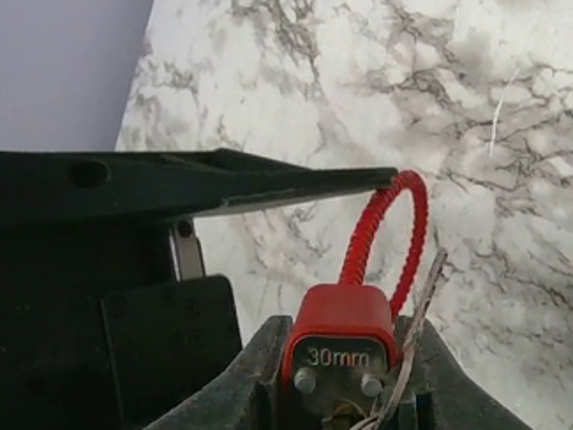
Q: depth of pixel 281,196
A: Roughly 7.5 inches from the viewpoint.
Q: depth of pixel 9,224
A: Roughly 7.2 inches from the viewpoint.
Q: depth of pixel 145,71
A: Roughly 29.2 inches from the viewpoint.
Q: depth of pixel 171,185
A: Roughly 7.4 inches from the viewpoint.
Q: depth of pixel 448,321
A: Roughly 12.3 inches from the viewpoint.
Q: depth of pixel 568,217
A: Roughly 10.4 inches from the viewpoint.
